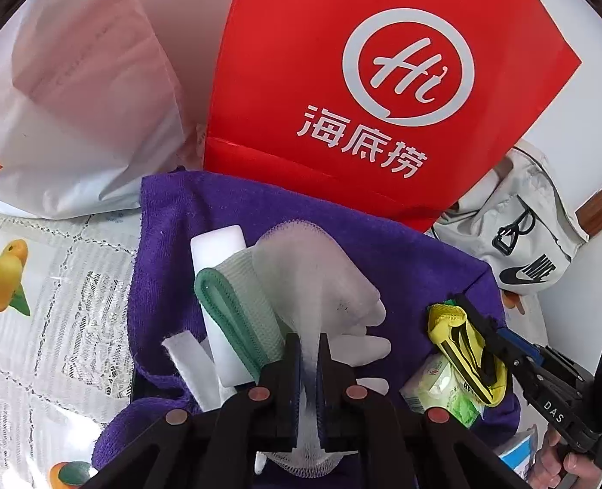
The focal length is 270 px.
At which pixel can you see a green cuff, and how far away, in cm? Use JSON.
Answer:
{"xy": [231, 315], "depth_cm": 9.9}

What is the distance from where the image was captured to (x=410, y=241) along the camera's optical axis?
23.0 cm

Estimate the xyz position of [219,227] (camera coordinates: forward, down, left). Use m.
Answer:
(0.182, -0.013, 0.058)

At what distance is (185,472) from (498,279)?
38.1 cm

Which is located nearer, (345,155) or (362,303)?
(362,303)

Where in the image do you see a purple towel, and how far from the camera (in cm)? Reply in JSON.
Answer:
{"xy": [223, 208], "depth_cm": 18.3}

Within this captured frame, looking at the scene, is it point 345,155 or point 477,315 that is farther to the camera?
point 477,315

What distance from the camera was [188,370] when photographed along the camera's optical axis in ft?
0.34

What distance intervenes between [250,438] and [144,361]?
7.6 centimetres

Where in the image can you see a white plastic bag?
[72, 105]

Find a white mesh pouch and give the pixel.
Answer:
(309,272)

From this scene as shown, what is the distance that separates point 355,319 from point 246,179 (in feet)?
0.46

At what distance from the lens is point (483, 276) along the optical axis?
0.828 ft

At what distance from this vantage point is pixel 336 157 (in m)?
0.19

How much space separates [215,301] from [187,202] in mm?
90

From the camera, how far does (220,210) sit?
0.18 metres

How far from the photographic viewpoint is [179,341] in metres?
0.11

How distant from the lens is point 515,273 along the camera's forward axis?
26.5cm

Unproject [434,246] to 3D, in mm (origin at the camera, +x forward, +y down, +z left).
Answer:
(237, -1, -132)

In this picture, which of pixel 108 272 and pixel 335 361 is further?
pixel 108 272

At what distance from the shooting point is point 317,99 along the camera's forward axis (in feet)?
0.50

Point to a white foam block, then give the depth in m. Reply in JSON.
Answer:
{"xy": [216, 247], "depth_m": 0.145}

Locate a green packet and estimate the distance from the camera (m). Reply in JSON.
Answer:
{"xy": [442, 389], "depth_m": 0.160}
